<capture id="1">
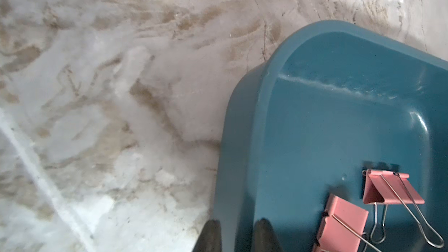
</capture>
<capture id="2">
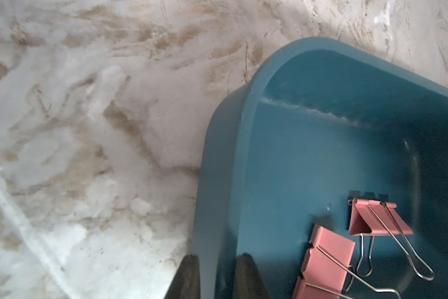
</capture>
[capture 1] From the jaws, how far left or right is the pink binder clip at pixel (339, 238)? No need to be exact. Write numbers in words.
Right by seven centimetres
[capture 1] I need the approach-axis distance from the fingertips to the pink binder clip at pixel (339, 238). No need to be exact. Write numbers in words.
Five centimetres
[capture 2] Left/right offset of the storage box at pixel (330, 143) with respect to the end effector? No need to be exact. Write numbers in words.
Right by nine centimetres
